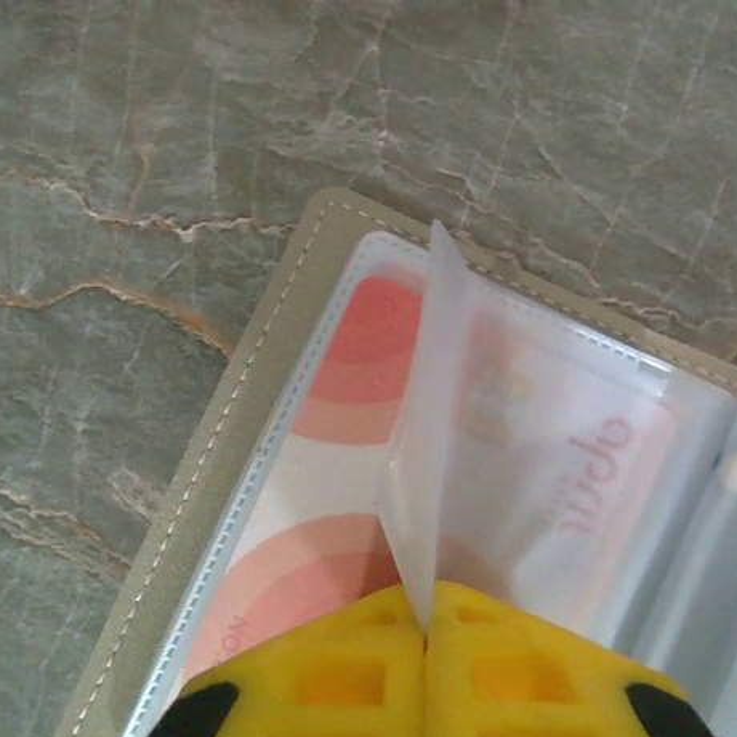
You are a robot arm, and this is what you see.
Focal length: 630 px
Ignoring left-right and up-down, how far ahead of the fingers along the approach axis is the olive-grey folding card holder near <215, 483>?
Approximately 0.020 m.
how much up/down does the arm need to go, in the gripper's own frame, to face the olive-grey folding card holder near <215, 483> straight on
It's 0.010 m up.
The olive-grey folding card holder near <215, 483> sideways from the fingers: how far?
It's 0.037 m left.
